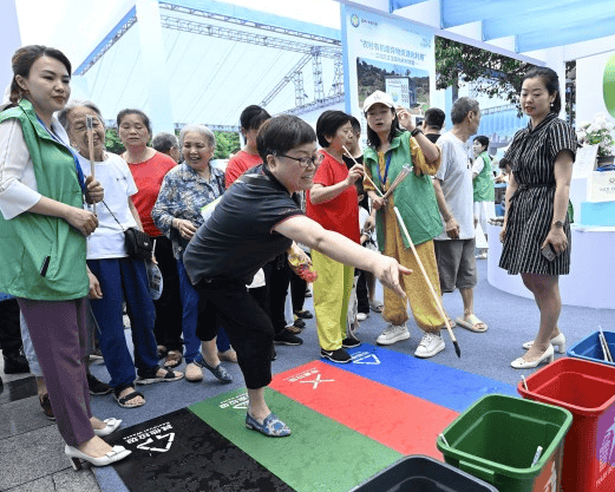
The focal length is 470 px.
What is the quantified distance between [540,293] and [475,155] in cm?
405

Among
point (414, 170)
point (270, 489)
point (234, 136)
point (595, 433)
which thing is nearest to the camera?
point (595, 433)

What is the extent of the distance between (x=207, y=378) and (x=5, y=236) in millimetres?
1468

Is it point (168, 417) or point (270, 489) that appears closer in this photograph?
point (270, 489)

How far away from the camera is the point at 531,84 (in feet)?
7.57

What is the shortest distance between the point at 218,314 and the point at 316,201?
0.96m

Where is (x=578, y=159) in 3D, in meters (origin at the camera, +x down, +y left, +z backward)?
(-0.87, -2.74, -4.53)

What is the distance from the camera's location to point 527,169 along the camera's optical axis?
2.43 meters

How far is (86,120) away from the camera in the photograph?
7.47 ft

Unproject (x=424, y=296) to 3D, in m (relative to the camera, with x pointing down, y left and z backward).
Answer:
(0.33, -0.76, -2.97)

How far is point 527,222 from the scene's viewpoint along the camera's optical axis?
246cm

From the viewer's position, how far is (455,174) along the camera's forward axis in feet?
10.8

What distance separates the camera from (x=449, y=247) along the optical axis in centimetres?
324

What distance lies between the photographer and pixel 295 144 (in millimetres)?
1634

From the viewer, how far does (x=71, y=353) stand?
187cm

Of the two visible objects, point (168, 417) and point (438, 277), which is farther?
point (438, 277)

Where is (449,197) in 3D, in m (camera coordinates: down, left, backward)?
(-0.35, -1.03, -3.32)

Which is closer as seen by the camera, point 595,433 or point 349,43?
point 595,433

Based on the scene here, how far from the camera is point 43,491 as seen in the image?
188 centimetres

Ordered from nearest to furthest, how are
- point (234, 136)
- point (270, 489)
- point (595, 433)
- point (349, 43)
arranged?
point (595, 433) → point (270, 489) → point (349, 43) → point (234, 136)

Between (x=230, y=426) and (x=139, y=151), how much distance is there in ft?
5.89

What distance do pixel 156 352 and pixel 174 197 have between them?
0.95m

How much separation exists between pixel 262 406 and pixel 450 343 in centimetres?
154
